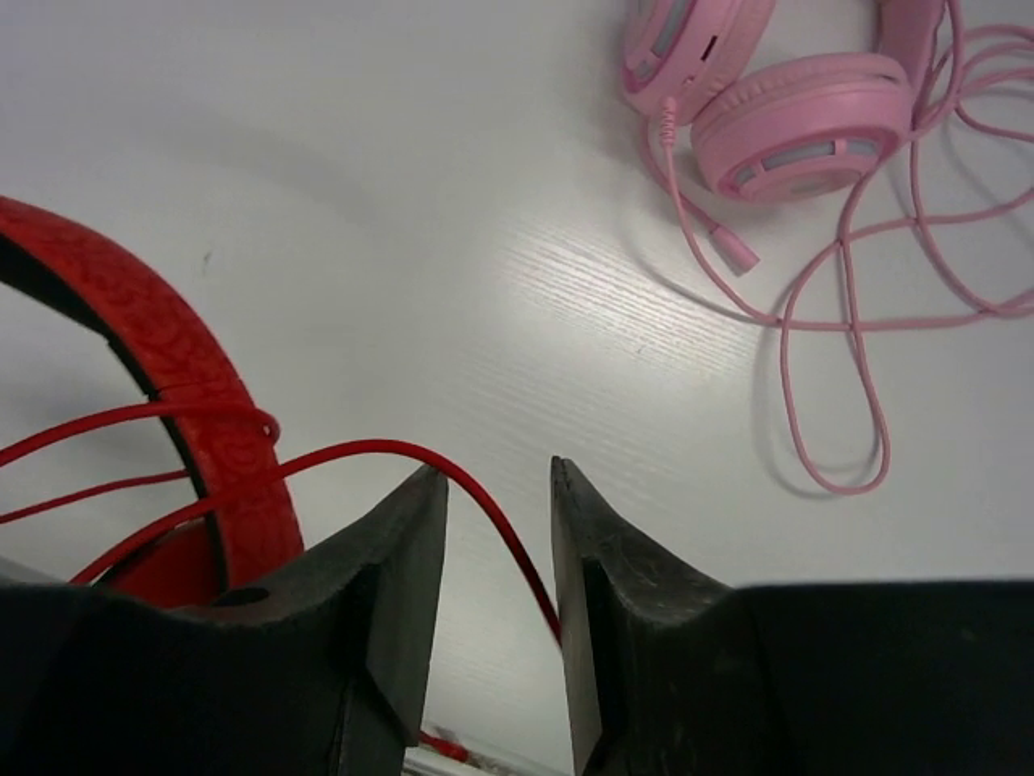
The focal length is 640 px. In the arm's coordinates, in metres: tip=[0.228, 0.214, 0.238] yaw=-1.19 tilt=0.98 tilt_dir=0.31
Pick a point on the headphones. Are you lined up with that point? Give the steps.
Headphones: pixel (795, 130)
Spot straight below the gripper: (472, 467)
Error right in the picture: about 0.148 m
Error up in the picture: about 0.154 m
Picture right, in the arm's axes = (cos(yaw), sin(yaw)) = (cos(-1.19), sin(-1.19)) = (0.372, -0.928)
Picture up, in the arm's axes = (-sin(yaw), cos(yaw)) = (0.928, 0.372)
Move = error right * picture right + error up * picture up = 0.148 * (0.372, -0.928) + 0.154 * (0.928, 0.372) = (0.198, -0.080) m
New position = tip + move = (0.228, 0.214) + (0.198, -0.080) = (0.426, 0.134) m
Distance to move = sqrt(0.198^2 + (-0.080)^2) = 0.214 m
Lined up (within 0.02 m)? 0.214 >= 0.02, so no
